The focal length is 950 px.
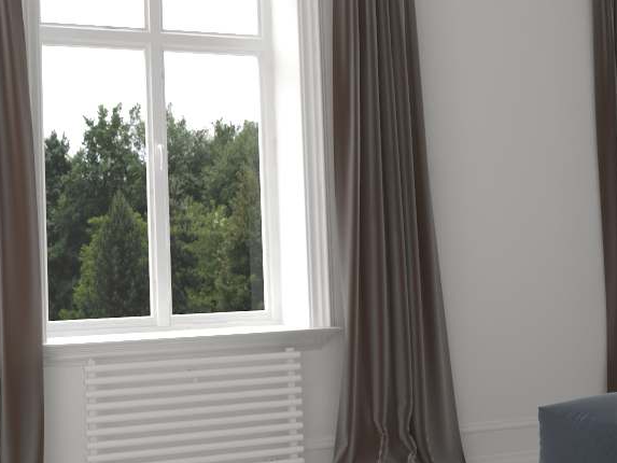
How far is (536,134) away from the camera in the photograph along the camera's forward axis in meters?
4.60

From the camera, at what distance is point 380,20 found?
4.15 m

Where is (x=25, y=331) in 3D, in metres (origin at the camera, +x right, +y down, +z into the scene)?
(-1.02, 0.36, 3.39)

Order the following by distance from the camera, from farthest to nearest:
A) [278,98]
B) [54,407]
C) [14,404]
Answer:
[278,98]
[54,407]
[14,404]

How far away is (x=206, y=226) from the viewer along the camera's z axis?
13.9 feet

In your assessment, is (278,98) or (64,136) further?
(278,98)

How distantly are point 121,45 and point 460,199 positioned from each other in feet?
5.46

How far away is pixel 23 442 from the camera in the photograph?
335 centimetres

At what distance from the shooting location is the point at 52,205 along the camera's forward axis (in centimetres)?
395

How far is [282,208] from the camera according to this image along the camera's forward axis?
4.30 m

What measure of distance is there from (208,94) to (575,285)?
1.96 meters

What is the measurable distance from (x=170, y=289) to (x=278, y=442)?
818 millimetres

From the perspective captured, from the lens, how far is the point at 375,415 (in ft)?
13.1

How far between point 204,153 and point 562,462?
6.40 feet

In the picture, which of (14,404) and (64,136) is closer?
(14,404)

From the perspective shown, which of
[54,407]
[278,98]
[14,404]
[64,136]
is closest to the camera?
[14,404]

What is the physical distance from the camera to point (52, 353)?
11.6 ft

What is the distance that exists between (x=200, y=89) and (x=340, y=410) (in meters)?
1.53

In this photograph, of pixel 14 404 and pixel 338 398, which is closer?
pixel 14 404

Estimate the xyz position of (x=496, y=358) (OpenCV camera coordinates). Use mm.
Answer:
(852, 575, 4438)

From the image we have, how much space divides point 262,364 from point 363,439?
0.52 metres

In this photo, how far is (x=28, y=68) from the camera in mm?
3586

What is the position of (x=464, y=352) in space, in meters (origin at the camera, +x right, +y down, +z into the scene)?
(0.70, 0.54, 4.36)
